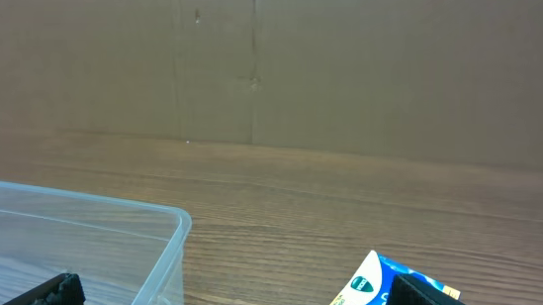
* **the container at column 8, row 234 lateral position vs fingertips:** left: 245 mm
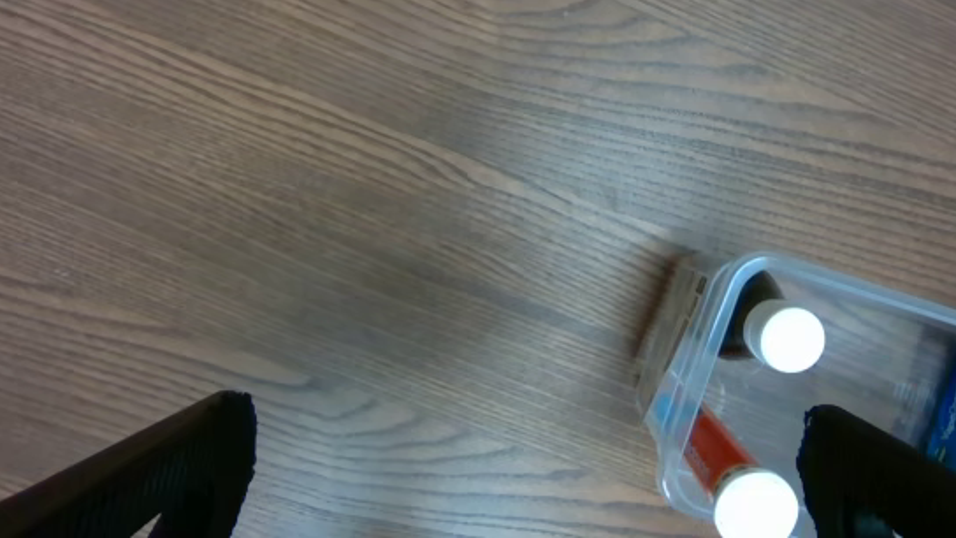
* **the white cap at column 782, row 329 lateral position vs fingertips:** right: 114 mm
